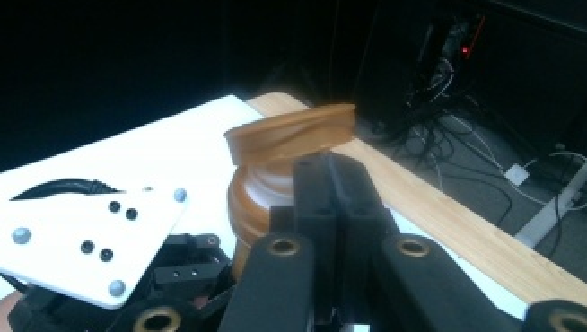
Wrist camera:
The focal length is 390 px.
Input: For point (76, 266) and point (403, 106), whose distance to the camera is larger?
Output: Point (403, 106), I'd say.
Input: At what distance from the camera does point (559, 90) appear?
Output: It's 1489 millimeters away.
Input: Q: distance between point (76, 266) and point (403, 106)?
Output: The distance is about 1638 millimeters.
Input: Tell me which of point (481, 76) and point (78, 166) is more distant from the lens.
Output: Point (481, 76), by depth.
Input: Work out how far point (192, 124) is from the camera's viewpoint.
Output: The camera is 541 millimeters from point (192, 124).
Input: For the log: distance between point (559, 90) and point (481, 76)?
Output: ~399 millimeters
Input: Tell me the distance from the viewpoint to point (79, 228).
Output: It's roughly 135 millimeters from the lens.
